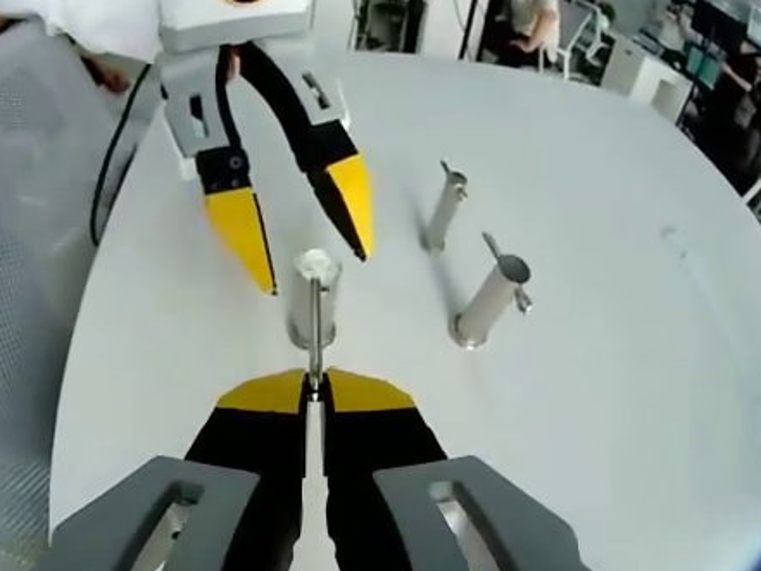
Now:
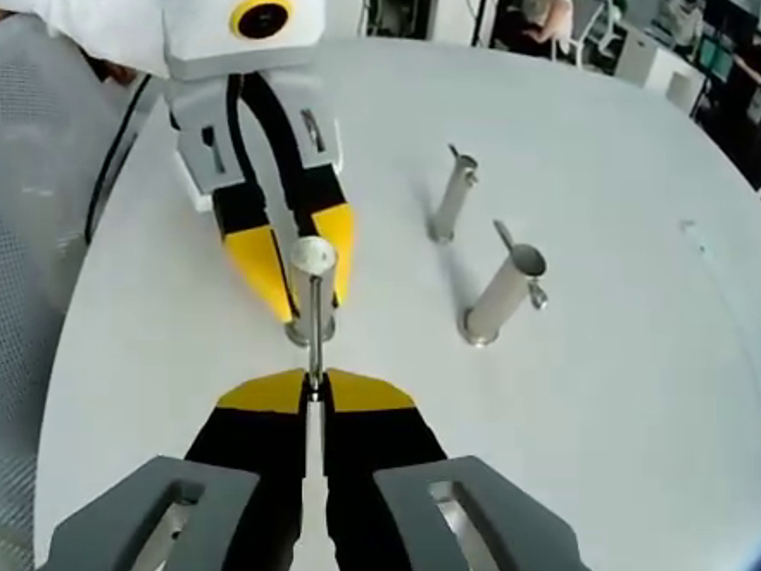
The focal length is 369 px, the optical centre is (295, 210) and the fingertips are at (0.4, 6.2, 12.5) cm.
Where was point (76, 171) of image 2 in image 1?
[79, 181]
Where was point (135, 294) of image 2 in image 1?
[144, 303]
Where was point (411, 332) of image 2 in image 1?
[407, 336]
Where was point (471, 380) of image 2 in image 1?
[464, 382]
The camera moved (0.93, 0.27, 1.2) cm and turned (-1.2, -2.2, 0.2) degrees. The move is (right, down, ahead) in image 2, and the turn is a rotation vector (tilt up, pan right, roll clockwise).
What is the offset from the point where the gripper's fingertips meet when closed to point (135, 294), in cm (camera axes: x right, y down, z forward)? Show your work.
Match in image 1: (144, 303)
Lens distortion: noticeable, but triangulation still works here
Corrected for the turn = (144, 303) rotated by (1.2, 2.2, -0.2) degrees = (161, 294)
Parallax in x = 161 - 135 = 26 px
Pixels from centre = 161 - 295 = -134 px
Depth = (focal length * move right - pixels from centre * move ahead) / parallax = (369 * 0.93 - (-134) * 1.2) / 26 = (343.17 - (-160.8)) / 26 = 503.97 / 26 = 19.4 cm
Right of the camera ≈ -9.2 cm
Down from the camera ≈ 4.8 cm
From the fingertips = (right, down, depth) - fingertips = (-9.2, 4.8, 19.4) - (0.4, 6.2, 12.5) = (-9.6, -1.4, 6.9) cm
Between the fingers? no
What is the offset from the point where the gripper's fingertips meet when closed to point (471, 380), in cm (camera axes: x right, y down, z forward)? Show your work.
Match in image 1: (464, 382)
Lens distortion: too large to triangulate
Estimated depth ≈ 16.1 cm
Right of the camera ≈ 9.2 cm
Down from the camera ≈ 8.8 cm
From the fingertips = (right, down, depth) - fingertips = (9.2, 8.8, 16.1) - (0.4, 6.2, 12.5) = (8.8, 2.6, 3.6) cm
Between the fingers? no
